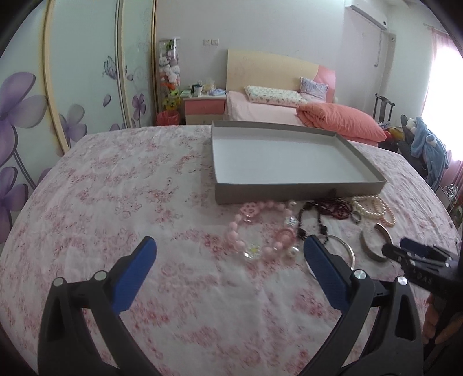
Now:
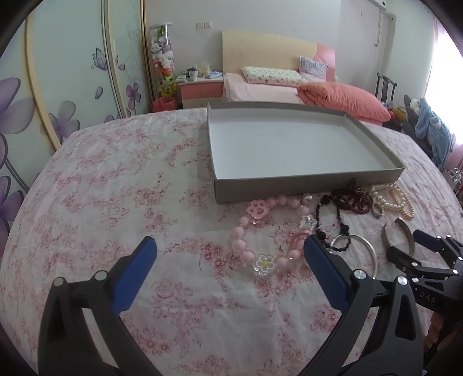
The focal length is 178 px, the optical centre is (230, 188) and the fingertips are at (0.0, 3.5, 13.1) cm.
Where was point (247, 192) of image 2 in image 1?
[242, 196]
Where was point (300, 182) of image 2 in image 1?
[288, 189]
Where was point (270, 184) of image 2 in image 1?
[262, 189]
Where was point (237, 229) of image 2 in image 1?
[232, 224]
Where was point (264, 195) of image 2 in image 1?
[255, 199]
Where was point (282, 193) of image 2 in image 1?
[271, 198]
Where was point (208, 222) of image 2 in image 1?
[209, 218]
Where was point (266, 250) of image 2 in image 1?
[254, 241]
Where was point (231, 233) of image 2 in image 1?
[227, 227]
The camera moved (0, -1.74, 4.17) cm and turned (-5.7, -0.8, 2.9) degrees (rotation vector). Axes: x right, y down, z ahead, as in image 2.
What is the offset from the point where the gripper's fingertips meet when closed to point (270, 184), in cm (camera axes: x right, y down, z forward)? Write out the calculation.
In image 1: (262, 189)
Lens distortion: small
With the camera's turn undone = (262, 189) rotated by (5.7, 0.8, -2.9) degrees = (264, 170)
Shift in y = 170 - 184 = -14 px
Pixels from centre = 170 - 188 = -18 px
Depth = (focal length × move down - pixels from centre × move ahead) / shift = (178 × (-1.74) - (-18) × 4.17) / (-14) = (-309.72 - (-75.06)) / (-14) = -234.66 / (-14) = 16.8 cm
Right of the camera ≈ 3.9 cm
Down from the camera ≈ -0.5 cm
From the fingertips = (right, down, depth) - fingertips = (3.9, -0.5, 16.8) - (0.0, 3.5, 13.1) = (3.9, -4.0, 3.7) cm
Is that point where the fingertips would close? no
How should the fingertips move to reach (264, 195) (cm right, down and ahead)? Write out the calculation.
In image 1: (255, 199)
Lens distortion: small
With the camera's turn undone = (255, 199) rotated by (5.7, 0.8, -2.9) degrees = (258, 180)
Shift in y = 180 - 195 = -15 px
Pixels from centre = 180 - 188 = -8 px
Depth = (focal length × move down - pixels from centre × move ahead) / shift = (178 × (-1.74) - (-8) × 4.17) / (-15) = (-309.72 - (-33.36)) / (-15) = -276.36 / (-15) = 18.4 cm
Right of the camera = (x - centre x) × depth / focal length = (264 - 230) × 18.4 / 178 = 3.5 cm
Down from the camera = (y - centre y) × depth / focal length = (195 - 188) × 18.4 / 178 = 0.7 cm
From the fingertips = (right, down, depth) - fingertips = (3.5, 0.7, 18.4) - (0.0, 3.5, 13.1) = (3.5, -2.8, 5.3) cm
Is that point where the fingertips would close? no
